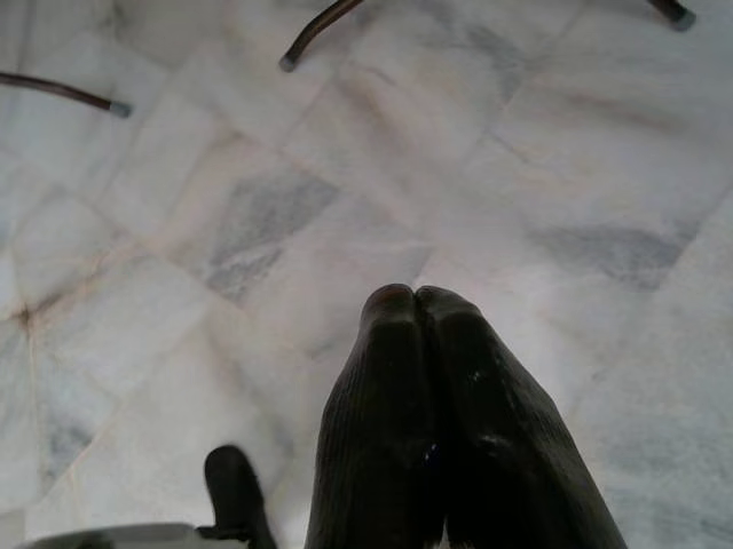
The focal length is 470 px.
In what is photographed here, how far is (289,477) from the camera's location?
651mm

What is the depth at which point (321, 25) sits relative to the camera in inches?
28.88

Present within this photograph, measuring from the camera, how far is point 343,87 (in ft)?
2.61

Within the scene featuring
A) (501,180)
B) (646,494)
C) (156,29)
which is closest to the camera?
(646,494)

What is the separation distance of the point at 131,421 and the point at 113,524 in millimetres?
147

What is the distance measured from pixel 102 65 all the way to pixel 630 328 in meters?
1.04

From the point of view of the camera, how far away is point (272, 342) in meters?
0.70

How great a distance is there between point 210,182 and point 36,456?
1.722 feet

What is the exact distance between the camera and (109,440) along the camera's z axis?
0.72 meters

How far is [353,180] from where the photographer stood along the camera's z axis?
0.74m

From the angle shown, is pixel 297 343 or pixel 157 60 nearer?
pixel 297 343

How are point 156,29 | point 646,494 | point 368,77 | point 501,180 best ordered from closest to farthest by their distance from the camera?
point 646,494
point 501,180
point 368,77
point 156,29

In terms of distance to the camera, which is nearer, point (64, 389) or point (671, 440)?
point (671, 440)

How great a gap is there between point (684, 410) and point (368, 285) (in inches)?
17.66

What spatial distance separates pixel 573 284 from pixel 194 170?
0.65 m

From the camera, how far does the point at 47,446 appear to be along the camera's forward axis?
73.5 centimetres

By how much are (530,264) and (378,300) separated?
618mm

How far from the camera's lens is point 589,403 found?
0.61 m

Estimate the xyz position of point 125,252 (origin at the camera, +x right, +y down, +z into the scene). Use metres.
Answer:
(-0.422, -0.031, 0.799)

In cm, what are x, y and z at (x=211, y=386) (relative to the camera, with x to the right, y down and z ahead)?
(-23.9, 17.8, 70.3)

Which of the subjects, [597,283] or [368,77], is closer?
[597,283]

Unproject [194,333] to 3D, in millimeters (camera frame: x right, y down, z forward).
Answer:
(-275, 101, 730)

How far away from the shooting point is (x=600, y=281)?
642 mm
